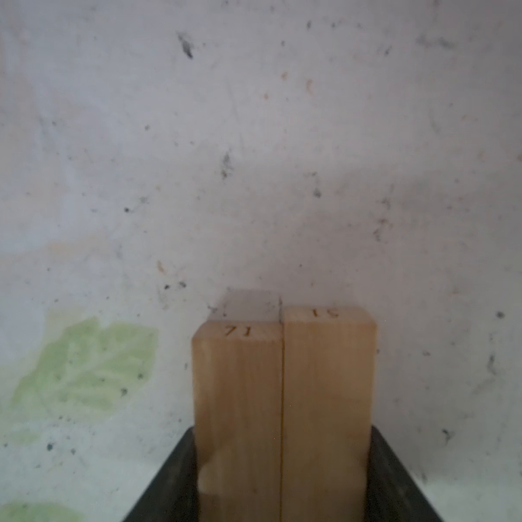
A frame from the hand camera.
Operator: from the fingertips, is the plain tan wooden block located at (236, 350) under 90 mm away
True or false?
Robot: true
